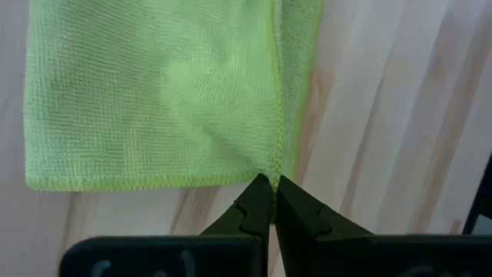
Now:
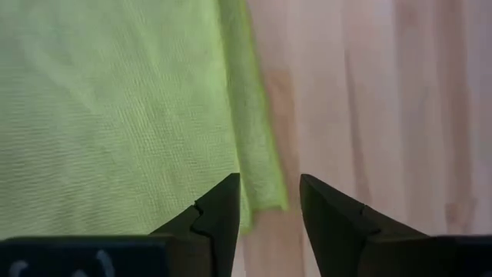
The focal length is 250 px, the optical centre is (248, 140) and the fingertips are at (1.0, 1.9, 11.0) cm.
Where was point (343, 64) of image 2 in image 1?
[375, 89]
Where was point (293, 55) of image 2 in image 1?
[341, 64]
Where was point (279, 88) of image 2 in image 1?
[319, 89]
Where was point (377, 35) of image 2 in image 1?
[409, 77]
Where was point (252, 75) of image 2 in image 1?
[304, 69]
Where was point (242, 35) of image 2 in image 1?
[309, 29]
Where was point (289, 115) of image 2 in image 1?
[319, 113]
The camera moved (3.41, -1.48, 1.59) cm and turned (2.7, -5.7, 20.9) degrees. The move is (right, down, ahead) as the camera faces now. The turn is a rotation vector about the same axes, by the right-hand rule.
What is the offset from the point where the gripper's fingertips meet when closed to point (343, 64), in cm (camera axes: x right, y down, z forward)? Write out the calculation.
Same point in image 1: (375, 89)
Lens distortion: small
Corrected for the turn = (375, 89) rotated by (-2.7, 5.7, -20.9) degrees = (379, 51)
Shift in x = 379 − 343 = 36 px
Pixels from centre = 379 − 248 = 131 px
Depth = (focal length × move right − pixels from centre × move ahead) / shift = (250 × 3.41 − 131 × 1.59) / 36 = (852.5 − 208.29) / 36 = 644.21 / 36 = 17.9 cm
Right of the camera = (x − centre x) × depth / focal length = (343 − 248) × 17.9 / 250 = 6.8 cm
Down from the camera = (y − centre y) × depth / focal length = (64 − 140) × 17.9 / 250 = -5.4 cm
Offset = (right, down, depth) − fingertips = (6.8, -5.4, 17.9) − (1.0, 1.9, 11.0) = (5.8, -7.3, 6.9) cm
Is that point where the fingertips would close? no
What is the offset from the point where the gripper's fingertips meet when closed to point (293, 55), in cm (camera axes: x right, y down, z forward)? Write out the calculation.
Same point in image 1: (341, 64)
Lens distortion: small
Corrected for the turn = (341, 64) rotated by (-2.7, 5.7, -20.9) degrees = (336, 41)
Shift in x = 336 − 293 = 43 px
Pixels from centre = 336 − 248 = 88 px
Depth = (focal length × move right − pixels from centre × move ahead) / shift = (250 × 3.41 − 88 × 1.59) / 43 = (852.5 − 139.92) / 43 = 712.58 / 43 = 16.6 cm
Right of the camera = (x − centre x) × depth / focal length = (293 − 248) × 16.6 / 250 = 3.0 cm
Down from the camera = (y − centre y) × depth / focal length = (55 − 140) × 16.6 / 250 = -5.6 cm
Offset = (right, down, depth) − fingertips = (3.0, -5.6, 16.6) − (1.0, 1.9, 11.0) = (2.0, -7.5, 5.6) cm
Is that point where the fingertips would close? no
